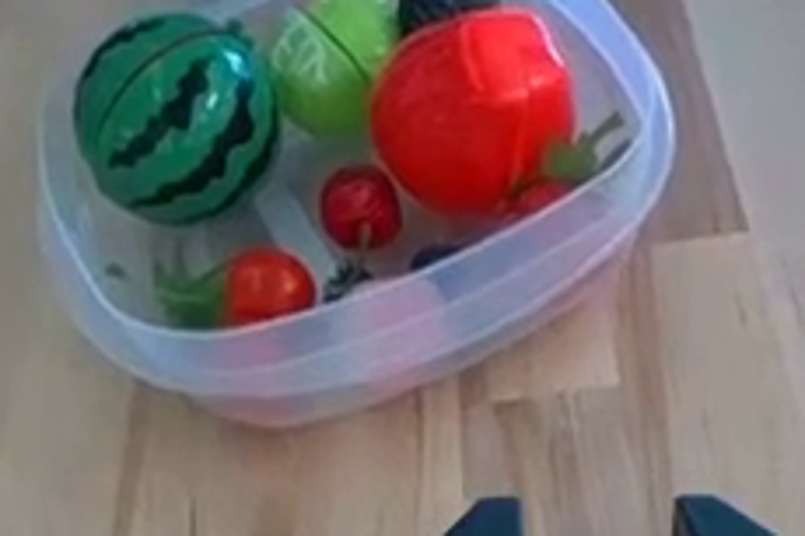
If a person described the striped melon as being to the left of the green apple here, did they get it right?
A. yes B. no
A.
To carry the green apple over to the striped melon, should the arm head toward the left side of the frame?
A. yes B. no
A.
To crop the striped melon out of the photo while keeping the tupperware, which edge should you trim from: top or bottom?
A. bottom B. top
B.
